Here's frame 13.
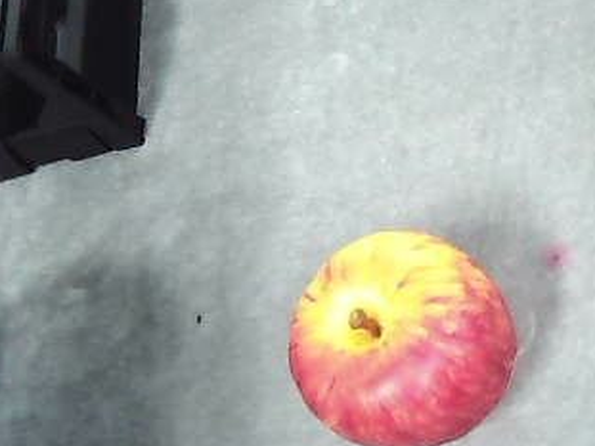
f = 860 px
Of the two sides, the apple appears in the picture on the right.
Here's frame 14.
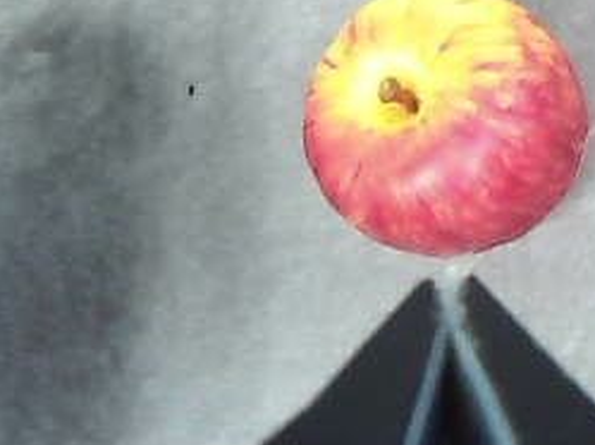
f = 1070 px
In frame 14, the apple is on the right.
